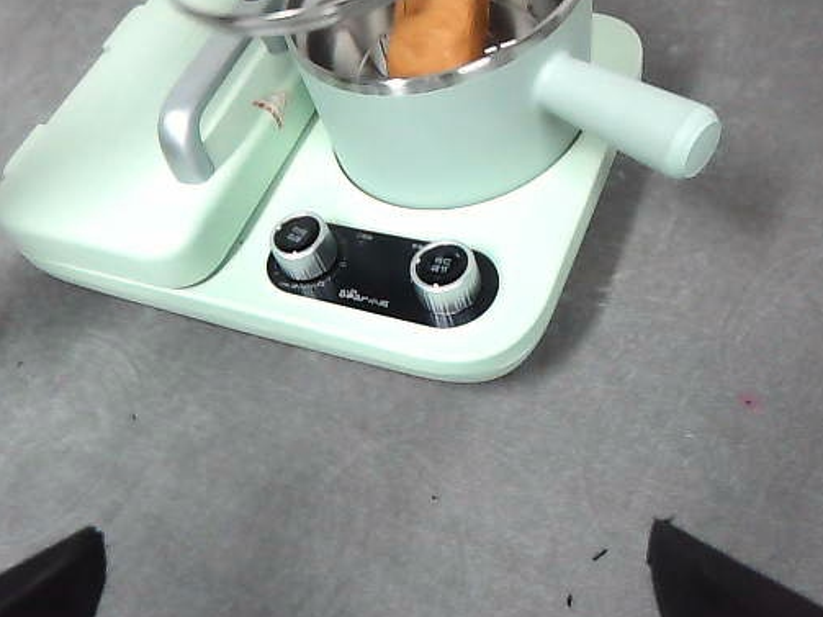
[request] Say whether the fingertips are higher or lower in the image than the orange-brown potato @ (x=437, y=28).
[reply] lower
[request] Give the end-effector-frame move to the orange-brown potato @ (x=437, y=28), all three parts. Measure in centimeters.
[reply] 3.0cm right, 9.8cm up, 29.7cm forward
